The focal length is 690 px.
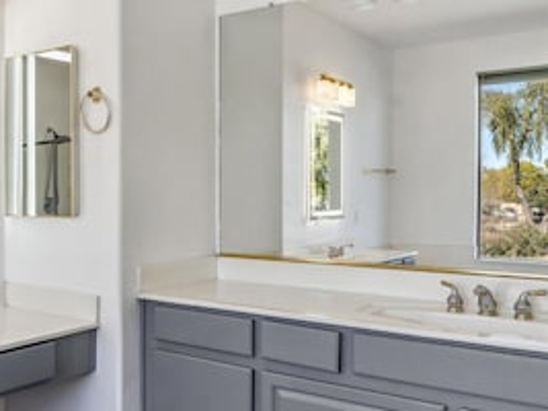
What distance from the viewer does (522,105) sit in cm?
244

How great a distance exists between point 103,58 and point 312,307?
3.80 ft

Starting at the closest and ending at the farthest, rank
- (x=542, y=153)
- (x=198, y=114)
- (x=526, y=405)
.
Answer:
(x=526, y=405) → (x=542, y=153) → (x=198, y=114)

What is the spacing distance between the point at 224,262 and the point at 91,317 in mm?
684

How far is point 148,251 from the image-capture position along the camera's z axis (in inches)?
102

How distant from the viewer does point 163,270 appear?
265 centimetres

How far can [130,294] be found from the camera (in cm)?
250

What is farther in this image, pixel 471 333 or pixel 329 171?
pixel 329 171

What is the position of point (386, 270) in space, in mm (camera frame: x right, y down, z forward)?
(396, 238, 2644)

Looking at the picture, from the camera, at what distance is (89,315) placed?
8.15ft

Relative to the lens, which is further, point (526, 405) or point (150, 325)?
point (150, 325)

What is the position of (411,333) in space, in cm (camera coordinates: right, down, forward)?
(37, 36, 205)

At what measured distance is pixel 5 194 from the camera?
266cm

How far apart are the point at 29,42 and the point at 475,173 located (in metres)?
1.73

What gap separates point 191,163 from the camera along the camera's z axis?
2.82 m

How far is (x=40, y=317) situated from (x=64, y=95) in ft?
2.81

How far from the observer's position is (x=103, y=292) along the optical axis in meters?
2.48

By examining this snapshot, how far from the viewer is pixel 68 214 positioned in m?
2.51

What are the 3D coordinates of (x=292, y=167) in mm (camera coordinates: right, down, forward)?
(61, -154, 2854)

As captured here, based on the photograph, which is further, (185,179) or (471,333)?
(185,179)

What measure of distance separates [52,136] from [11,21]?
1.76 feet

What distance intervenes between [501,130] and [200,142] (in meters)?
1.12

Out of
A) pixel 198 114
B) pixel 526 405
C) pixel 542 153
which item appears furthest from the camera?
pixel 198 114
